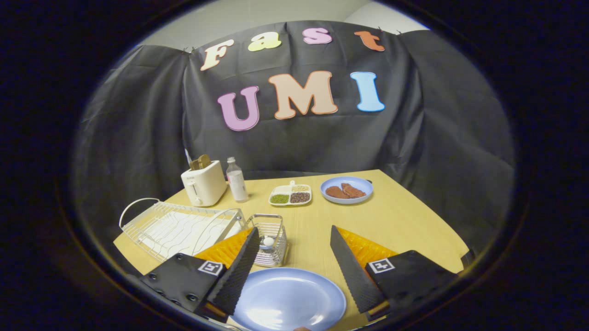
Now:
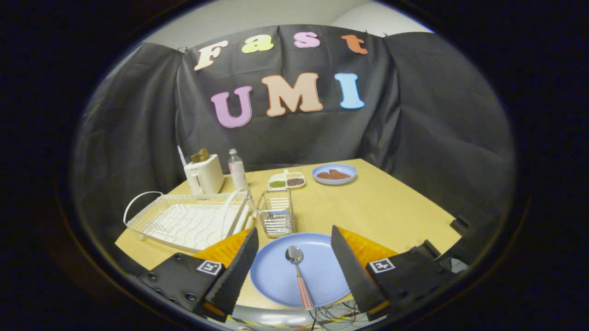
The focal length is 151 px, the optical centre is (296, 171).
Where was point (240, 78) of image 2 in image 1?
[247, 78]
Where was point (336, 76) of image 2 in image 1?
[351, 75]
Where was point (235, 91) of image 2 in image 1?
[242, 91]
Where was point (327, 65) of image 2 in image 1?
[341, 63]
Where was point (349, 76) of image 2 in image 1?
[366, 75]
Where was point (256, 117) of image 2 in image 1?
[264, 120]
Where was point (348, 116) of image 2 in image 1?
[366, 119]
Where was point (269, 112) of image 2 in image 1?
[278, 114]
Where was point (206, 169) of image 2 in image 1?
[203, 178]
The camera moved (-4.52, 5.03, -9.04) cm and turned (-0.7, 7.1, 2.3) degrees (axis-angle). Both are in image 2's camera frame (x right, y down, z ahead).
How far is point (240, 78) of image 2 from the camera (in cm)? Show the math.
In image 1: (247, 78)
Lens distortion: too large to triangulate
Depth by eye ≈ 76.7 cm
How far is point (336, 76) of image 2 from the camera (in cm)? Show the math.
In image 1: (351, 75)
Lens distortion: too large to triangulate
Depth by eye ≈ 78.7 cm
